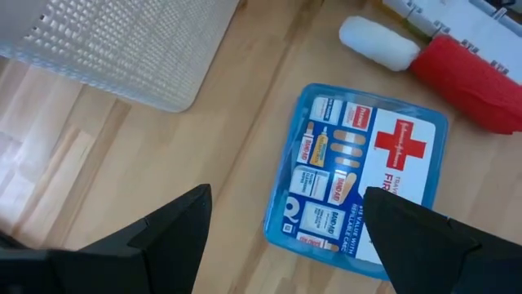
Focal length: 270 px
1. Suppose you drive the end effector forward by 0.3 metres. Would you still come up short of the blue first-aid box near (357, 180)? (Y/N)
N
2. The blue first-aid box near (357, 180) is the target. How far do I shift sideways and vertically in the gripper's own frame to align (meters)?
0.072 right, 0.049 down
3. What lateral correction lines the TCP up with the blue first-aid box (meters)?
0.072 right
